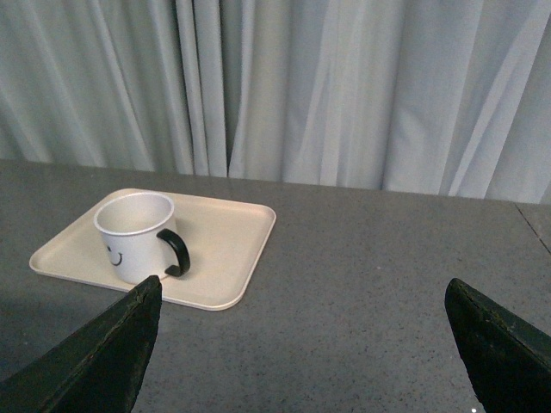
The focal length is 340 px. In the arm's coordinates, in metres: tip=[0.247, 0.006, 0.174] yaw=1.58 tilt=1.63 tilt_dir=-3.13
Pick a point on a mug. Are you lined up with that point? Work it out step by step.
Mug: pixel (134, 223)
Where the gripper would land if lowered vertically: below the image
Gap right in the image: about -0.202 m
Gap up in the image: about 0.323 m
Image right, in the arm's axes = (cos(yaw), sin(yaw)) = (cos(1.58), sin(1.58)) = (-0.009, 1.000)
Image up, in the arm's axes = (-sin(yaw), cos(yaw)) = (-1.000, -0.009)
Move = gap right * image right + gap up * image up = -0.202 * (-0.009, 1.000) + 0.323 * (-1.000, -0.009) = (-0.321, -0.205) m
Target = tip + move = (0.247, 0.006) + (-0.321, -0.205) = (-0.074, -0.199) m
Length of the move = sqrt((-0.321)^2 + (-0.205)^2) = 0.381 m
Lined up (within 0.02 m)? 0.381 >= 0.02, so no
